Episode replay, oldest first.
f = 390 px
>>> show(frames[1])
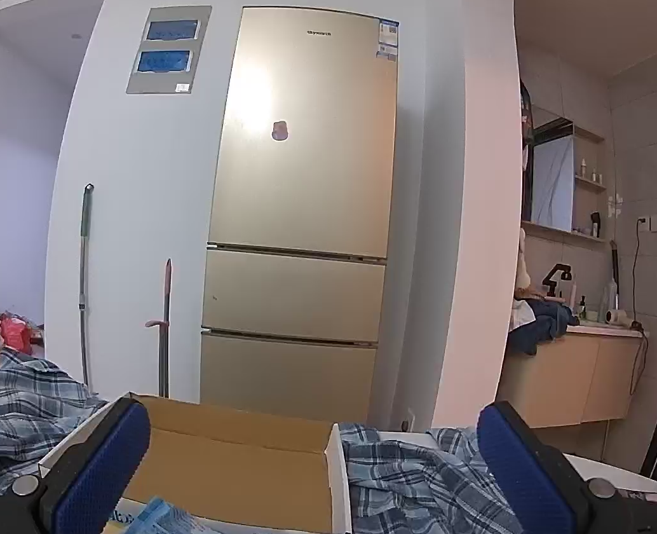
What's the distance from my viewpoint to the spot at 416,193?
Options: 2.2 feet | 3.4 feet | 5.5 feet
5.5 feet

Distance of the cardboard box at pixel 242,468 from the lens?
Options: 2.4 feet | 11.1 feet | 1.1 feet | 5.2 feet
1.1 feet

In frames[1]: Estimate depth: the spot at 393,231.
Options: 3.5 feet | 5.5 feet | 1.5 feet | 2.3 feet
5.5 feet

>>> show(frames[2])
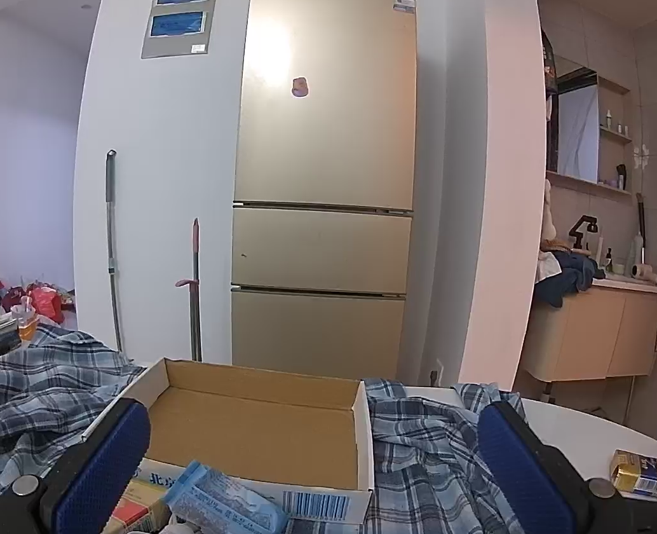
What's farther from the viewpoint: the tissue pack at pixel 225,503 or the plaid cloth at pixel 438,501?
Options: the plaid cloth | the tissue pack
the plaid cloth

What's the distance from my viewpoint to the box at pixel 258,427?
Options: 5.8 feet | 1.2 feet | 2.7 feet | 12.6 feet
1.2 feet

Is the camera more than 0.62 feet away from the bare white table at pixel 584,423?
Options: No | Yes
Yes

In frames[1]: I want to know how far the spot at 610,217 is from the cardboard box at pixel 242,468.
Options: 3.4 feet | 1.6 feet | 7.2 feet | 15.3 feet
7.2 feet

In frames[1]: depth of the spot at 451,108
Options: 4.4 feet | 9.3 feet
4.4 feet

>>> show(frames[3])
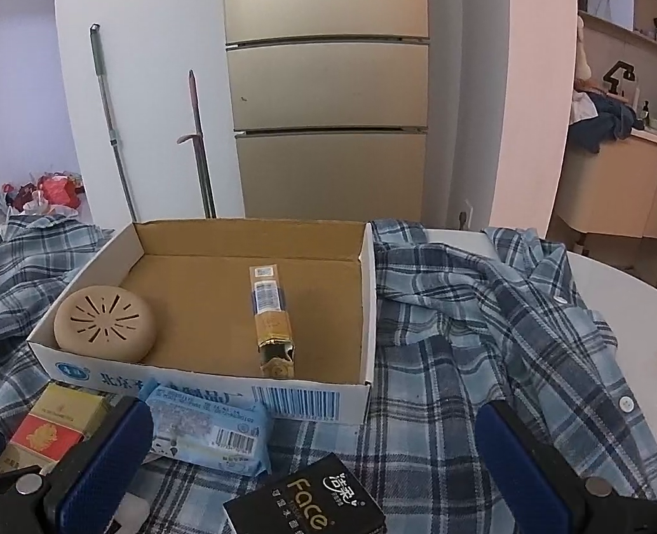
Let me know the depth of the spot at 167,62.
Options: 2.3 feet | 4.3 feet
4.3 feet

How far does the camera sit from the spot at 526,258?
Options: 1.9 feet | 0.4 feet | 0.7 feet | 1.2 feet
1.2 feet

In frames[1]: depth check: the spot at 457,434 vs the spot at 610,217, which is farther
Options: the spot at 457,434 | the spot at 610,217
the spot at 610,217

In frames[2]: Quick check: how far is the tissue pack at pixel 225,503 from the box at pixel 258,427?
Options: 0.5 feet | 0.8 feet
0.5 feet

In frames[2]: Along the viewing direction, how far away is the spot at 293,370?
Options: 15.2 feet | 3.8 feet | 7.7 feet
3.8 feet

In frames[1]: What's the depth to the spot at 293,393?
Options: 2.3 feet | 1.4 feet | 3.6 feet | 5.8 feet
3.6 feet

